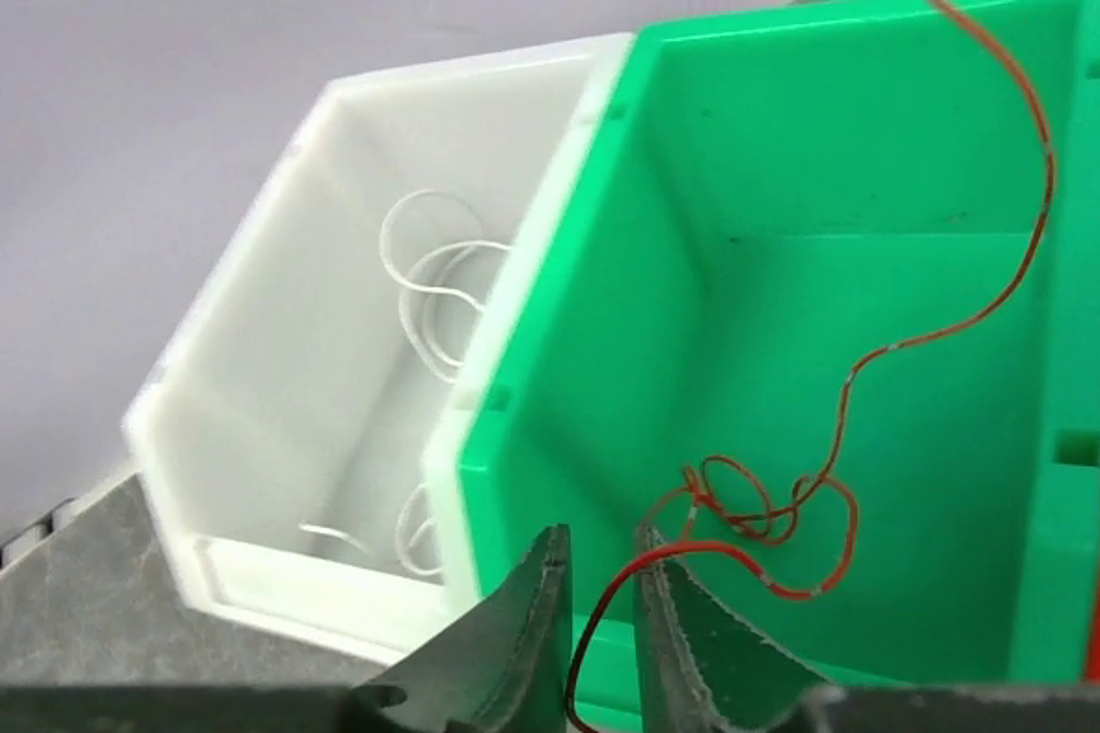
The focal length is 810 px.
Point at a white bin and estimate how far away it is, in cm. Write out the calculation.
Location: (291, 401)
Endpoints: (267, 629), (423, 66)
Apparent size = √((423 - 267)² + (629 - 66)²) = 584 px
True size ≈ 18.2 cm
Depth = focal length · true size / apparent size = 810 · 18.2 / 584 = 25.2 cm
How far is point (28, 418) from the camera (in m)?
0.392
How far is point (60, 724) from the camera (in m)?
0.033
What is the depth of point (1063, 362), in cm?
13.7
